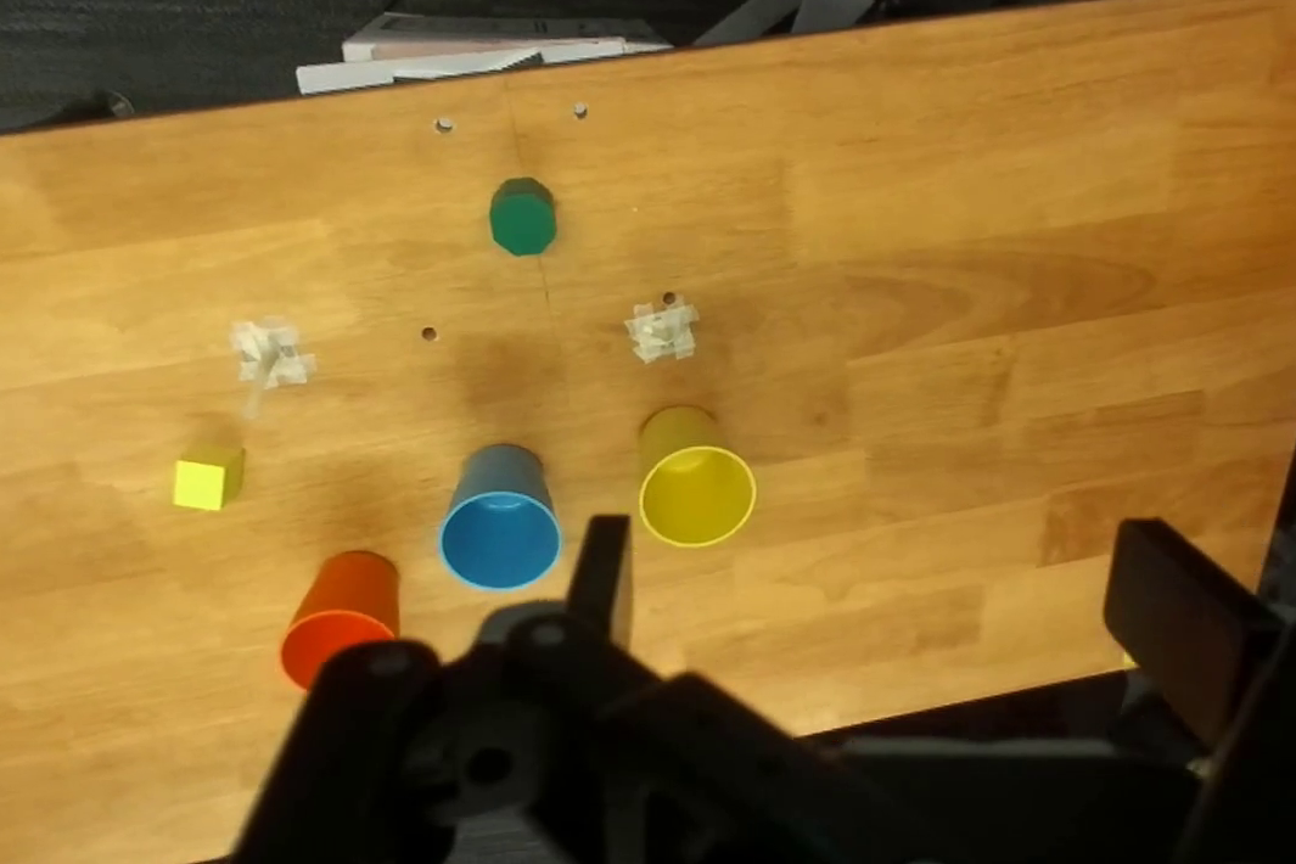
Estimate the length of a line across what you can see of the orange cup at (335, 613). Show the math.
Physical size ≈ 8.9 cm
Edge pixels: (280, 646), (397, 577)
Apparent size = √((397 - 280)² + (646 - 577)²) = 136 px
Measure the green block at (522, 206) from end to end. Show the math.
Physical size ≈ 4.6 cm
Edge pixels: (522, 178), (522, 254)
Apparent size = 254 - 178 = 76 px
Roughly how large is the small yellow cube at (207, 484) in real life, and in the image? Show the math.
Physical size ≈ 4.1 cm
Edge pixels: (205, 508), (211, 446)
Apparent size = √((211 - 205)² + (508 - 446)²) = 62 px
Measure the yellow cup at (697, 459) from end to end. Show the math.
Physical size ≈ 9.5 cm
Edge pixels: (697, 408), (697, 545)
Apparent size = 545 - 408 = 137 px
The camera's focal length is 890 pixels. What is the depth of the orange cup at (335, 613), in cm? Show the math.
Depth = focal length · physical size / apparent size = 890 · 8.9 / 136 = 58.2 cm
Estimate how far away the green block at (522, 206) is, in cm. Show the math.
Depth = focal length · physical size / apparent size = 890 · 4.6 / 76 = 53.9 cm
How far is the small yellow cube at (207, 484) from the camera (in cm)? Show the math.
Depth = focal length · physical size / apparent size = 890 · 4.1 / 62 = 58.9 cm
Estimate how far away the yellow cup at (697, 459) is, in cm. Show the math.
Depth = focal length · physical size / apparent size = 890 · 9.5 / 137 = 61.7 cm
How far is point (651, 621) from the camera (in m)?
0.732
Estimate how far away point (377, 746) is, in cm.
9.3
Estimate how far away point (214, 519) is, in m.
0.623
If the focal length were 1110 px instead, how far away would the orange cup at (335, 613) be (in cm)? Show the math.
Depth = focal length · physical size / apparent size = 1110 · 8.9 / 136 = 72.6 cm
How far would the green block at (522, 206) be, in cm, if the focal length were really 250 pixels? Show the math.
Depth = focal length · physical size / apparent size = 250 · 4.6 / 76 = 15.1 cm
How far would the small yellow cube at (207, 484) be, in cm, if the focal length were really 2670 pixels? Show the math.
Depth = focal length · physical size / apparent size = 2670 · 4.1 / 62 = 176.6 cm
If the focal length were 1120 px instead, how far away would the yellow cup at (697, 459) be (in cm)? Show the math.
Depth = focal length · physical size / apparent size = 1120 · 9.5 / 137 = 77.7 cm
